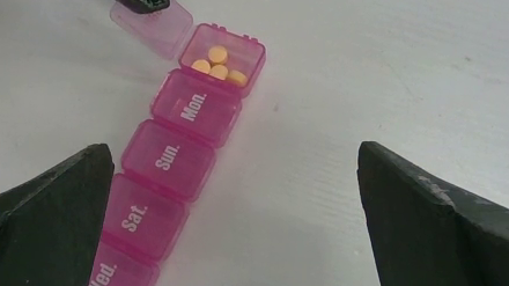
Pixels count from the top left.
Which side would I find the magenta-pink plastic pill-box strip on relative to my fingers, left or right?
A: right B: left
B

How far is the fingertip position from the pill box at (144,221)?
A: 70 millimeters B: 37 millimeters
A

What forward distance along the tool axis separates the fingertips from the magenta-pink plastic pill-box strip?
A: 114 millimeters B: 58 millimeters C: 29 millimeters D: 224 millimeters
C

